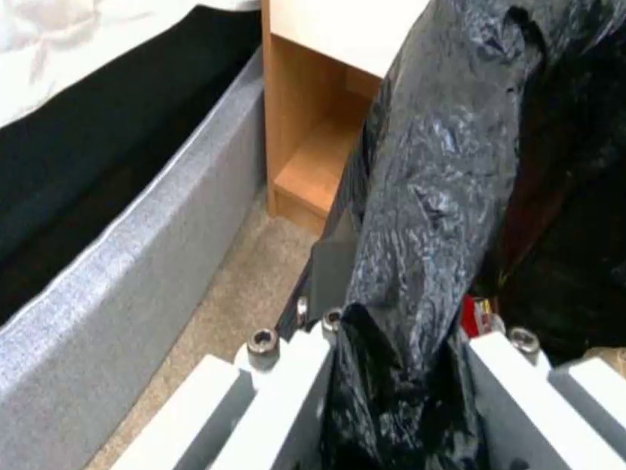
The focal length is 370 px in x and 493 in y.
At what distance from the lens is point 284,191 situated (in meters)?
0.666

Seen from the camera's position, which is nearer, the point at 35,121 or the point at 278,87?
the point at 35,121

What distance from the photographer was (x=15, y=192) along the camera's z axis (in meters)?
0.340

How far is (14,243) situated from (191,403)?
1.241 ft

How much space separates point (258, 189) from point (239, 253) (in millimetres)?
100

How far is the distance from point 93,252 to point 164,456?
1.342 ft

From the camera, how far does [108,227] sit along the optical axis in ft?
1.421

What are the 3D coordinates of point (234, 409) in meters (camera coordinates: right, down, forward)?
(-0.017, 0.028, 0.080)

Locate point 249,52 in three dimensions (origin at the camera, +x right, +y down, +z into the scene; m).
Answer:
(-0.107, -0.232, 0.624)

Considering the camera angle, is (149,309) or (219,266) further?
(219,266)

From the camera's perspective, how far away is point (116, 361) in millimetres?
448

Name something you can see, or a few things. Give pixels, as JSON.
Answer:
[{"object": "black bag", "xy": [438, 189]}]

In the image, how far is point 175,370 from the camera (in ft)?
1.770

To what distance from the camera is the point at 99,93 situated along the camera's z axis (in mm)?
382

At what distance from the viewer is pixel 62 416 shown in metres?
0.403

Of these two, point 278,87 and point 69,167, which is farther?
point 278,87

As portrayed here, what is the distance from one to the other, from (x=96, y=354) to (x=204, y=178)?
205 mm

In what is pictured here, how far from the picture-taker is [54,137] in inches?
13.95
